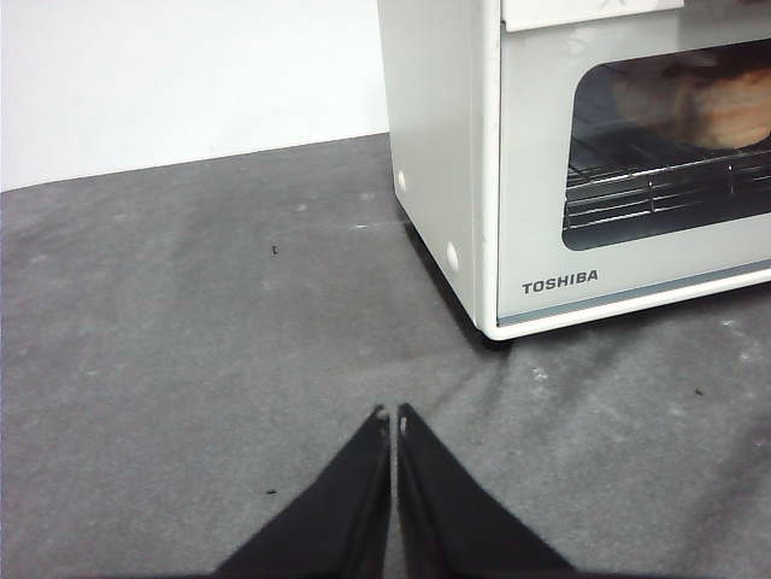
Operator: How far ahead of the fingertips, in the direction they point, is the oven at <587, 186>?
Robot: roughly 14.2 centimeters
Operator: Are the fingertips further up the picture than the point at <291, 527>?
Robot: yes
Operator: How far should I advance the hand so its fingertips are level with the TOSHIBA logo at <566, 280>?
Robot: roughly 15.1 centimeters
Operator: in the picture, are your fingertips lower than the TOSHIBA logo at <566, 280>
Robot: yes
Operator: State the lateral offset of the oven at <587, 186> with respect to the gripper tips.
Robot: 9.0 centimeters to the right
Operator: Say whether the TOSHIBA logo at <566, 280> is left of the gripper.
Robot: no
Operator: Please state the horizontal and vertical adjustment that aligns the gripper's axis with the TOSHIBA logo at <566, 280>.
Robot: 8.9 centimeters to the right; 2.2 centimeters down
